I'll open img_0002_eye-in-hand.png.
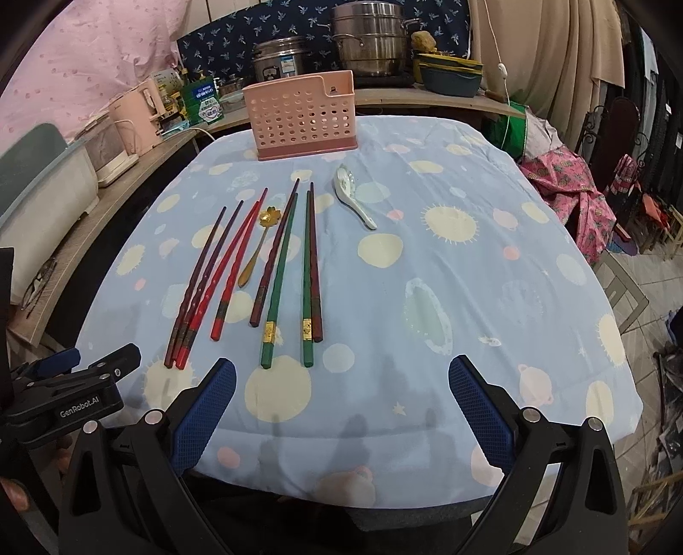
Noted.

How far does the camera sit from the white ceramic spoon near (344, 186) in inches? 13.0
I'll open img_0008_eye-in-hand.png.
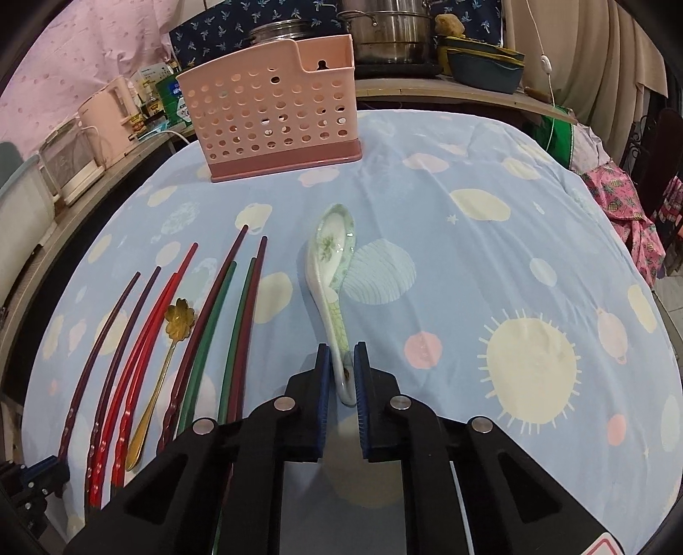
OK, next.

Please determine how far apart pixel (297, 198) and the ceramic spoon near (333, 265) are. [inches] 3.8
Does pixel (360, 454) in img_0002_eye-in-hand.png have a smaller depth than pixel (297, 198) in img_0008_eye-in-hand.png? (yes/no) yes
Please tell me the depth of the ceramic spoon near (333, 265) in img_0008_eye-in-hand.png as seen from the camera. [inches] 6.1
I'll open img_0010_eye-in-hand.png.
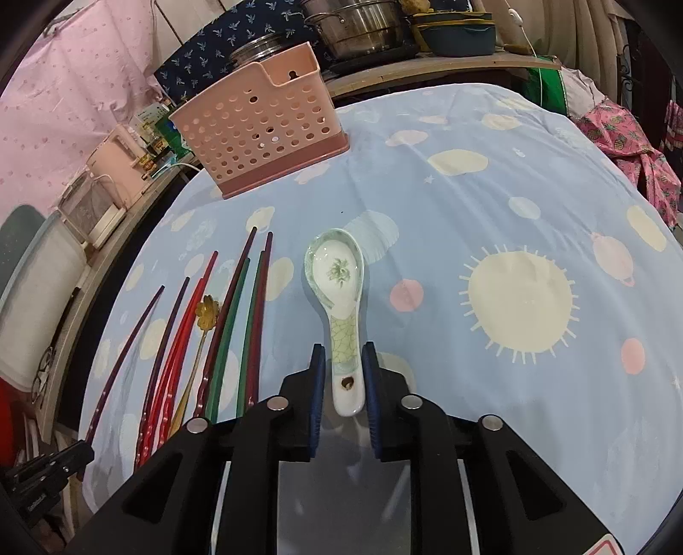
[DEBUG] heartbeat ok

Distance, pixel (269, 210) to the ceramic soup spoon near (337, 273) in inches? 5.2
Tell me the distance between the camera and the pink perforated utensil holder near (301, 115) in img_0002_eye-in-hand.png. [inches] 14.7
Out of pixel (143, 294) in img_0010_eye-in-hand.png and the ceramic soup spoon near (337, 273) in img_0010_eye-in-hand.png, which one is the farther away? pixel (143, 294) in img_0010_eye-in-hand.png
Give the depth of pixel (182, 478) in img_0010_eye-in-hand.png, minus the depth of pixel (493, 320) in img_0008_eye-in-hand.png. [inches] -3.3
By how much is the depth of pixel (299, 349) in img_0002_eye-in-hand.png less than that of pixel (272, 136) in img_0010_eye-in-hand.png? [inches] 2.2
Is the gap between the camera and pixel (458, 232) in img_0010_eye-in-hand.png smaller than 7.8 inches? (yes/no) yes
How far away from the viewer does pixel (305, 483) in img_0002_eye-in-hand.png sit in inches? 5.5
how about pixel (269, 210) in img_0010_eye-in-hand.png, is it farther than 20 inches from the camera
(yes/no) no
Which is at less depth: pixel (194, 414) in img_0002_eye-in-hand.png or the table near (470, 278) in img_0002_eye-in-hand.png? pixel (194, 414) in img_0002_eye-in-hand.png
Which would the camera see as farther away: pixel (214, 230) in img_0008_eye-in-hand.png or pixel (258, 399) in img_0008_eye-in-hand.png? pixel (214, 230) in img_0008_eye-in-hand.png
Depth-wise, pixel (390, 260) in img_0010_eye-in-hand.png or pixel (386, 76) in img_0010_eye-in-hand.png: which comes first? pixel (390, 260) in img_0010_eye-in-hand.png
